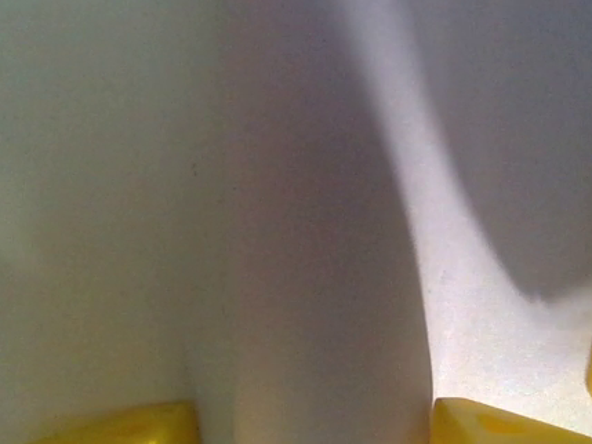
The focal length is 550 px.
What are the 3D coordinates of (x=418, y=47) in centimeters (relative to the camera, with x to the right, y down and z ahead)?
(2.0, -2.8, 8.7)

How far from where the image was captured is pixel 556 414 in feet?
0.39

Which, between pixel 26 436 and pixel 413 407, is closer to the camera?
pixel 26 436

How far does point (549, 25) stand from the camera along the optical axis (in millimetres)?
93

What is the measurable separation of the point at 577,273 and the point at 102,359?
9.1 cm

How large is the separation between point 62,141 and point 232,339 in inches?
1.58

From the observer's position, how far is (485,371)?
0.11 m

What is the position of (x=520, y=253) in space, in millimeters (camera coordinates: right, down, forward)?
(43, 6, 103)

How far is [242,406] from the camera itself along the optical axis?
0.09m

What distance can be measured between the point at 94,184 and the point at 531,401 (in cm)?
9.7

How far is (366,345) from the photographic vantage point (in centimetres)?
9.8

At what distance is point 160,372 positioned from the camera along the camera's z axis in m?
0.09

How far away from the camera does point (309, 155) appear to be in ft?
0.28

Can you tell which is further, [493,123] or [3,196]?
[493,123]

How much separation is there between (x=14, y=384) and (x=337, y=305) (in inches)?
2.04

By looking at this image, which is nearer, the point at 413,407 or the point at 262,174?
the point at 262,174

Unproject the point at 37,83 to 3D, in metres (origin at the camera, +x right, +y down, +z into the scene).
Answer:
(-0.034, -0.018, 0.072)

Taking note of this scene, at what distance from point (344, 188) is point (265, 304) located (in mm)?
23

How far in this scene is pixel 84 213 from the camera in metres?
0.08

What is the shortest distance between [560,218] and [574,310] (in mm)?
21

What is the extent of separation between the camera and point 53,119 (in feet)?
0.24
